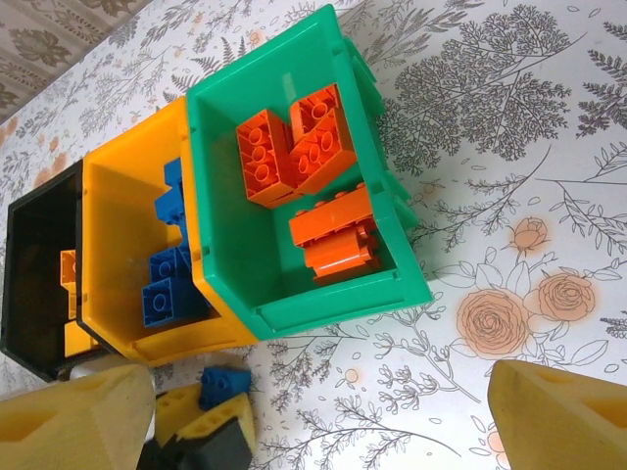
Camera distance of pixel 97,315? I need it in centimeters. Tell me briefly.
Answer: Close to 28.2 cm.
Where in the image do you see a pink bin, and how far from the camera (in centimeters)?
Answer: I don't see any pink bin in this image.
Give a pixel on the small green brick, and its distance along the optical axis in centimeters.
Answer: I can't spot any small green brick.
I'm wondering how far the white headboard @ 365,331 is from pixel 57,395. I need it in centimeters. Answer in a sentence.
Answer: No white headboard in view, so I can't say.
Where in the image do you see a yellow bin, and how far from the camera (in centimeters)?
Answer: 119,226, 32.1 cm
